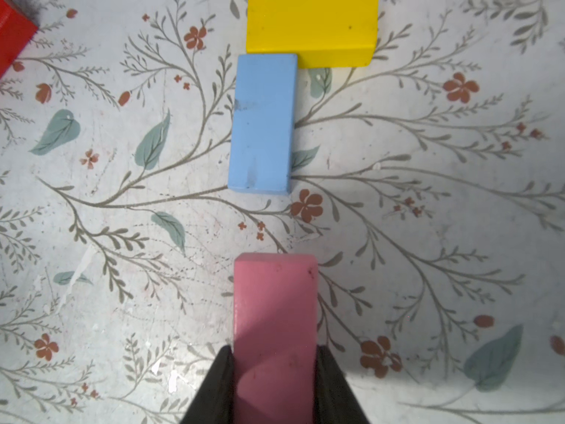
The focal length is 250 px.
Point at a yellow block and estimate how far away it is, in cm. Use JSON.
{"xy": [312, 30], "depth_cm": 11.6}
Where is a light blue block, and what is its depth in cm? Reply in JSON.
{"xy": [263, 122], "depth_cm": 11.6}
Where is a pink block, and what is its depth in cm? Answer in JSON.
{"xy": [274, 300], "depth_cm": 8.5}
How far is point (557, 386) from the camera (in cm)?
11.0
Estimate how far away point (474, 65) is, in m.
0.120
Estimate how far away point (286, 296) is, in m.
0.085
